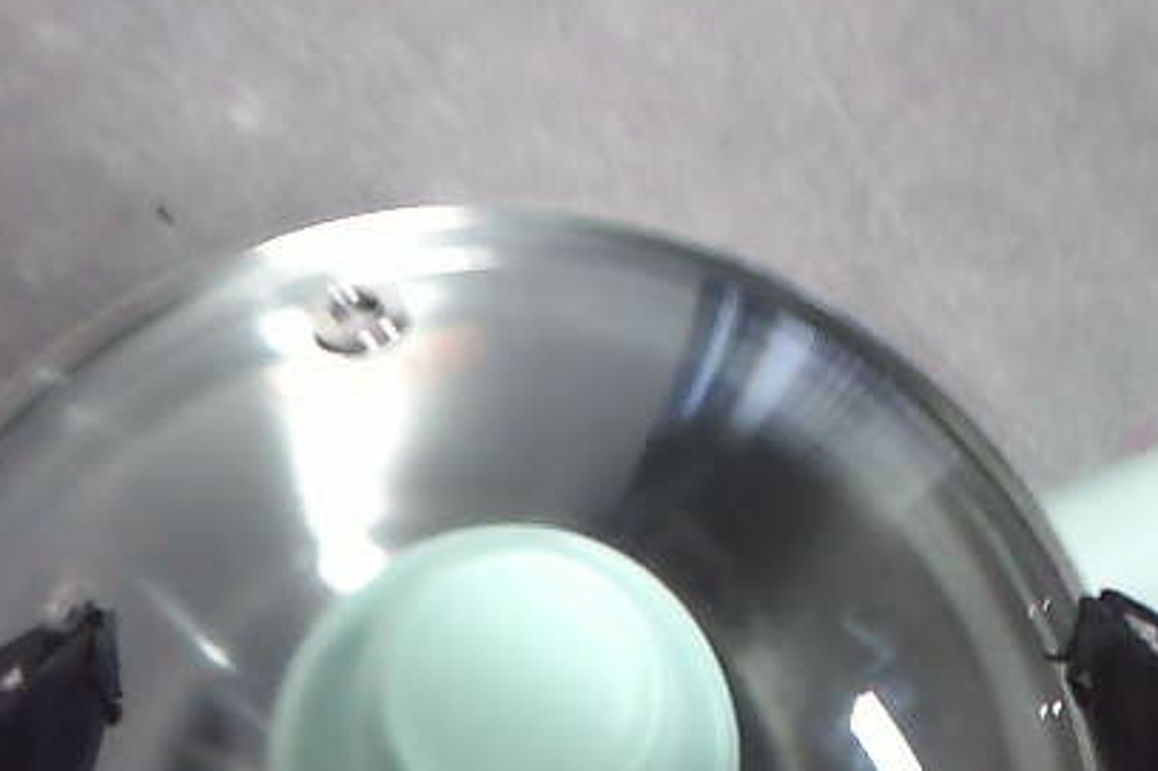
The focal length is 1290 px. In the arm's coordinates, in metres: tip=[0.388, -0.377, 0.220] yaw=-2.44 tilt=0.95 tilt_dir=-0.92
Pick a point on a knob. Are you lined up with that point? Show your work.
Knob: pixel (507, 755)
Going straight down, the gripper lands at: (609, 639)
Error right in the image: about -0.009 m
Error up in the image: about -0.011 m
Image right, in the arm's axes = (cos(yaw), sin(yaw)) = (cos(-2.44), sin(-2.44)) = (-0.764, -0.645)
Image up, in the arm's axes = (-sin(yaw), cos(yaw)) = (0.645, -0.764)
Move = error right * image right + error up * image up = -0.009 * (-0.764, -0.645) + (-0.011) * (0.645, -0.764) = (0.000, 0.014) m
Target = tip + move = (0.388, -0.377) + (0.000, 0.014) = (0.388, -0.363) m
Distance to move = sqrt(0.000^2 + 0.014^2) = 0.014 m
Lined up (within 0.02 m)? 0.014 < 0.02, so yes
